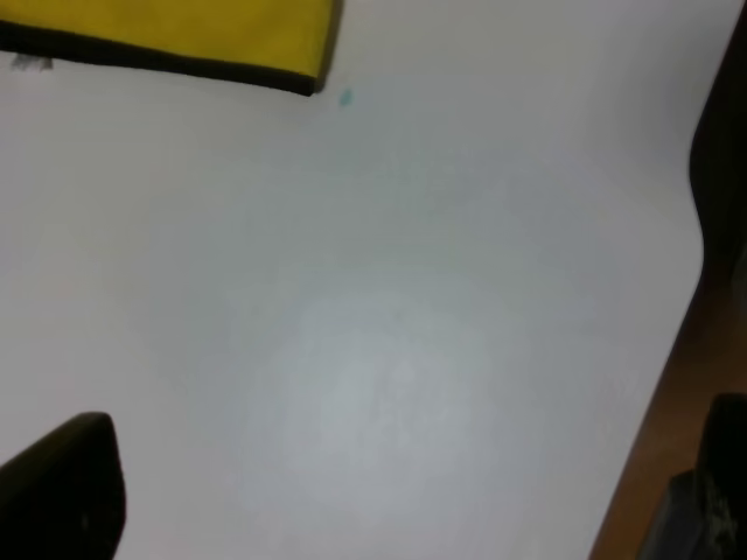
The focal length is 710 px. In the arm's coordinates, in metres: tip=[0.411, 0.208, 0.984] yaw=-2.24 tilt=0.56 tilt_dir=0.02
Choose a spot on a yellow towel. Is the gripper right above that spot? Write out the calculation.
Yellow towel: pixel (248, 47)
Where the gripper would land: (564, 352)
Offset right in the image ≈ -0.161 m
Offset up in the image ≈ 0.162 m
Image right, in the arm's axes = (cos(yaw), sin(yaw)) = (cos(-2.24), sin(-2.24)) = (-0.620, -0.784)
Image up, in the arm's axes = (-sin(yaw), cos(yaw)) = (0.784, -0.620)
Move = offset right × image right + offset up × image up = -0.161 × (-0.620, -0.784) + 0.162 × (0.784, -0.620) = (0.227, 0.026) m
New position = tip + move = (0.411, 0.208) + (0.227, 0.026) = (0.638, 0.234) m
Length of the move = √(0.227² + 0.026²) = 0.228 m
Lined up (within 0.02 m)? 0.228 ≥ 0.02, so no
